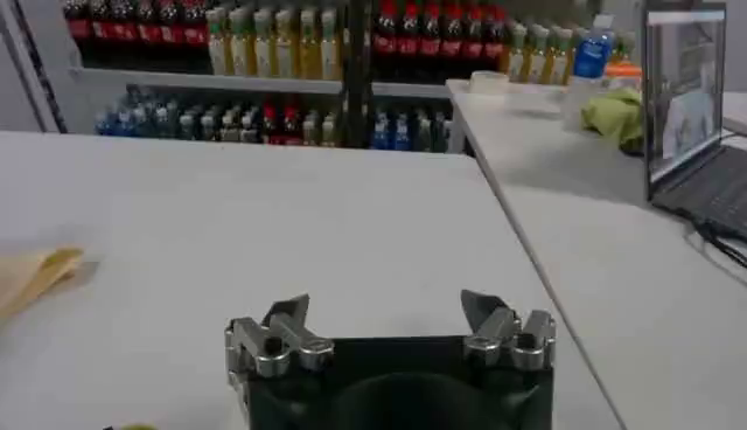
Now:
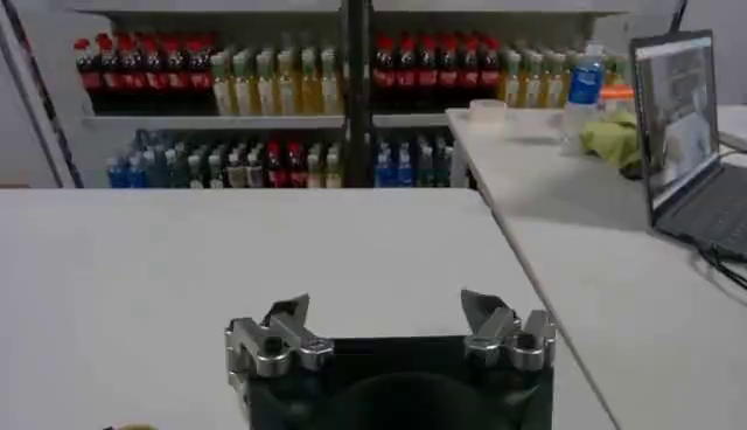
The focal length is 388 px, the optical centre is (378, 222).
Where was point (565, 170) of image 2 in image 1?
[565, 144]
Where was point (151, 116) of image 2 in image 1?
[142, 71]
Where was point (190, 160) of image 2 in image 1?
[182, 120]
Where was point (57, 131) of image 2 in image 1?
[44, 82]
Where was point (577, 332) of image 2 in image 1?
[568, 295]
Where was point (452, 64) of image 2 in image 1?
[456, 34]
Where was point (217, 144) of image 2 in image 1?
[211, 105]
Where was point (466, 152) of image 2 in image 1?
[465, 123]
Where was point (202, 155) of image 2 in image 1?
[195, 116]
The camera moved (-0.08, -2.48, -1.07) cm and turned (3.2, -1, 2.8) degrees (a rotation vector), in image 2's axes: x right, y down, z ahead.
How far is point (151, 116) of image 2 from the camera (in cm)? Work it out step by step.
Match in image 1: (142, 71)
Lens distortion: small
With the camera's turn undone = (142, 71) rotated by (-3.2, 1, -2.8) degrees = (149, 108)
Shift in y = 108 - 116 = -8 px, too small to triangulate
Depth by eye: about 128.7 cm
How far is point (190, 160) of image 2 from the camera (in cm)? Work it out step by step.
Match in image 1: (182, 120)
Lens distortion: small
With the camera's turn undone = (182, 120) rotated by (-3.2, 1, -2.8) degrees = (189, 153)
Shift in y = 153 - 160 = -7 px, too small to triangulate
Depth by eye: about 138.2 cm
